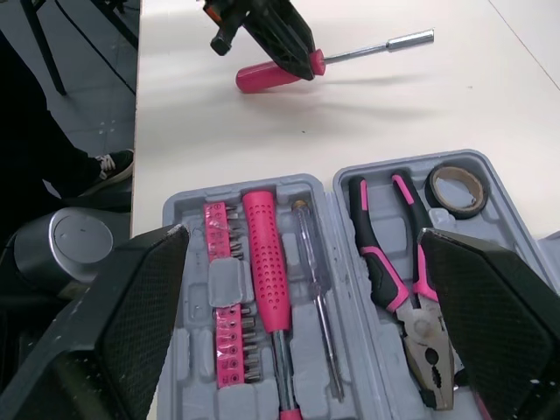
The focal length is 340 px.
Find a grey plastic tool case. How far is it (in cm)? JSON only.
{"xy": [380, 387], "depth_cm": 18.6}
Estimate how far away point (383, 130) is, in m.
0.294
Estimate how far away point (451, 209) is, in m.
0.236
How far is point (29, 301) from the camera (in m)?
0.284
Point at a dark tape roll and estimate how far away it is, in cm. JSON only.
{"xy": [451, 172], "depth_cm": 25.4}
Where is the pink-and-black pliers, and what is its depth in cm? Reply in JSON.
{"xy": [416, 310], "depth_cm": 20.5}
